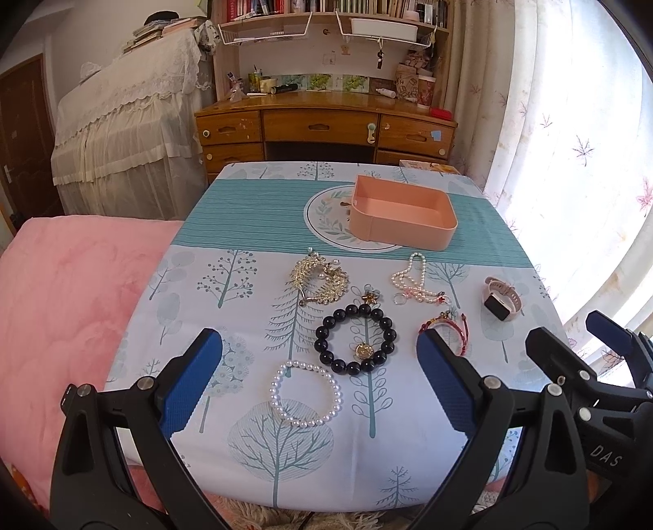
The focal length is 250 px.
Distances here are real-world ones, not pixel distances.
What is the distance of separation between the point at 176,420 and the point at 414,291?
0.985ft

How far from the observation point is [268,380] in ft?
0.761

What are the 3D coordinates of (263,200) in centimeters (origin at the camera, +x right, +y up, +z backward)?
(-10.8, 10.7, -46.8)

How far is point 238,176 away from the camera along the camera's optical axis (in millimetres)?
545

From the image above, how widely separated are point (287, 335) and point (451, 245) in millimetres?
299

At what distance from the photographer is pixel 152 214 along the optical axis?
48.52 inches

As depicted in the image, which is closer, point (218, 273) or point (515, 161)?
point (218, 273)

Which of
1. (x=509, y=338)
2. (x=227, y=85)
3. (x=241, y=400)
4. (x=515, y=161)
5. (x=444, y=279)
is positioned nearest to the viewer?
(x=241, y=400)

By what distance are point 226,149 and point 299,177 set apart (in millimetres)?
721

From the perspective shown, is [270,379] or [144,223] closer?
[270,379]

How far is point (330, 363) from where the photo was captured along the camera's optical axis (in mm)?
242

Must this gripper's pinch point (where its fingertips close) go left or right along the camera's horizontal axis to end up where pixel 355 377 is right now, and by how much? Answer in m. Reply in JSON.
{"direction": "right", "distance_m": 0.037}

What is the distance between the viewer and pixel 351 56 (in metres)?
1.098

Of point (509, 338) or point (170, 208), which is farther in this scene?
point (170, 208)

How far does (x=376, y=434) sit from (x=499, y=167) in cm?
84.5

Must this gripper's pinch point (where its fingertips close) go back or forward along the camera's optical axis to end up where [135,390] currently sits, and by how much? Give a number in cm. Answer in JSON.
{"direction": "back", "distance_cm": 7.3}

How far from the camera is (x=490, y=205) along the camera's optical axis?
0.484 m

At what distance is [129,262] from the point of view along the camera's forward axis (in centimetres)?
51.3

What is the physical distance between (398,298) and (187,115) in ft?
4.206

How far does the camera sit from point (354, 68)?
1150 millimetres

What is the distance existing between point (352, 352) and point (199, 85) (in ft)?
4.499

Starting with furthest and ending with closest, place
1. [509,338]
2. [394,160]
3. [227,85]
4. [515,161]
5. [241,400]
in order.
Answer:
[227,85] → [394,160] → [515,161] → [509,338] → [241,400]

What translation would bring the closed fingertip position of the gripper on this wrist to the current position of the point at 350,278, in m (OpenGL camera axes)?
(0.041, 0.004, -0.201)

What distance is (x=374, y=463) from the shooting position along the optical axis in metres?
0.169

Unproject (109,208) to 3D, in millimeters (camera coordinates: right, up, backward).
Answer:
(-1340, 304, -1165)

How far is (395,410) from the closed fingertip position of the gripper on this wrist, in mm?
161

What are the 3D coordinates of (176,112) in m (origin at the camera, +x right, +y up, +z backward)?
(-0.700, 0.701, -0.932)
